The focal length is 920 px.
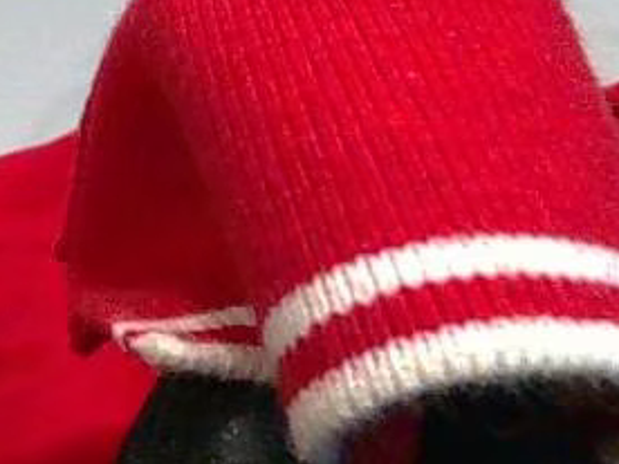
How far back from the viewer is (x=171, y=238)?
73 millimetres

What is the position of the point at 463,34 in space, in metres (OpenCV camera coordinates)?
(0.010, -0.013, 0.060)

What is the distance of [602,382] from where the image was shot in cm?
5.7

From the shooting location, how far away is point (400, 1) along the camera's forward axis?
60 millimetres

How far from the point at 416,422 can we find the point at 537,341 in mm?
11

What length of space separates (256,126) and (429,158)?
0.039ft

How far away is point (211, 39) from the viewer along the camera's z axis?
0.063 meters

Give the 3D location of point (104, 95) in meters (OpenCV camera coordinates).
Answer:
(-0.017, -0.011, 0.072)

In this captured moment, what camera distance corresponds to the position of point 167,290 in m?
0.074

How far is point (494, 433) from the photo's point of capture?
6.1 cm

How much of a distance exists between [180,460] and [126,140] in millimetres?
26

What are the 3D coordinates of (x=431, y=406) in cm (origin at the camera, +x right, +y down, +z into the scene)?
(0.8, 1.2, 6.1)

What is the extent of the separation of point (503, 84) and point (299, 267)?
1.8cm

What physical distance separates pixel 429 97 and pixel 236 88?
0.013 meters

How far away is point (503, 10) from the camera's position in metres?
0.063

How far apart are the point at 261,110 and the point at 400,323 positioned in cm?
1.7

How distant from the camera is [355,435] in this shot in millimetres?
58

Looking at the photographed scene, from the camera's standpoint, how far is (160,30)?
0.216 ft
